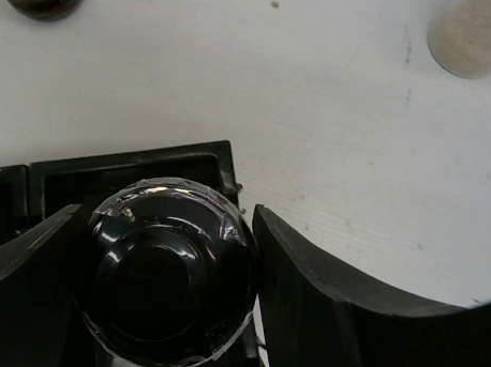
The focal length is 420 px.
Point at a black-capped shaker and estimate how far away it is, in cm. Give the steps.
Position in the image: (167, 283)
Opposite edges: (84, 258), (255, 289)
Size in pixels = √((255 - 84)² + (289 - 258)²) = 174 px
True size ≈ 5.4 cm
Depth = focal length × true size / size in pixels = 420 × 5.4 / 174 = 13.0 cm
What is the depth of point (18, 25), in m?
0.348
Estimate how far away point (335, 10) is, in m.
0.337
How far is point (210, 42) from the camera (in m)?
0.337
